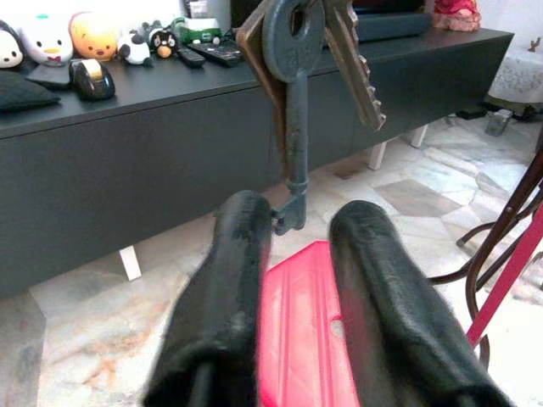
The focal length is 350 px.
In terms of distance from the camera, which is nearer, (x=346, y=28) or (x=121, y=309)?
(x=346, y=28)

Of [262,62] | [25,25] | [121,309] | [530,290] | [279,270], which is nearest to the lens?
[262,62]

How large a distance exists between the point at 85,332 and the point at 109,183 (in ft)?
1.476

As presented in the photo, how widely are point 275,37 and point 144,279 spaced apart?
3.497 feet

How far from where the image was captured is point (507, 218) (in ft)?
2.286

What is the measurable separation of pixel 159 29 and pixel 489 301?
1013 millimetres

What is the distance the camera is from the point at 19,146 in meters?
0.590

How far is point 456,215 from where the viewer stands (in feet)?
4.580

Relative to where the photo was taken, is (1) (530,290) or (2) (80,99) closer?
(2) (80,99)

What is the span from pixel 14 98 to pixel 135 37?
1.175ft

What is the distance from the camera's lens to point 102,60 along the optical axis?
882 mm

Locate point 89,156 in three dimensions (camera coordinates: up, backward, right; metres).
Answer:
(0.086, -0.675, -0.361)

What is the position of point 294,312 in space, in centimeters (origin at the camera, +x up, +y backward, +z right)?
(-15.2, -46.3, 2.9)

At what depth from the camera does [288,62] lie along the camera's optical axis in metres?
0.120

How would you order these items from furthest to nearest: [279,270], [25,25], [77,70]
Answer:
[25,25]
[77,70]
[279,270]

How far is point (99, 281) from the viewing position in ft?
3.413

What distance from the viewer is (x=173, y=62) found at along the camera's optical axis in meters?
0.915

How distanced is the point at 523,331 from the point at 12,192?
1.314 meters

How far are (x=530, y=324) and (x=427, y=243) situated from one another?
37.8 centimetres

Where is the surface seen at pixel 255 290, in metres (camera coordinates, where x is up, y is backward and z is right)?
(-0.017, -0.066, -0.003)

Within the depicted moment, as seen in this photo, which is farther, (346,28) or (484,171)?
(484,171)

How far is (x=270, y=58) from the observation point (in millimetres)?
114

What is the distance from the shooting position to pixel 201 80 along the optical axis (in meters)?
0.818
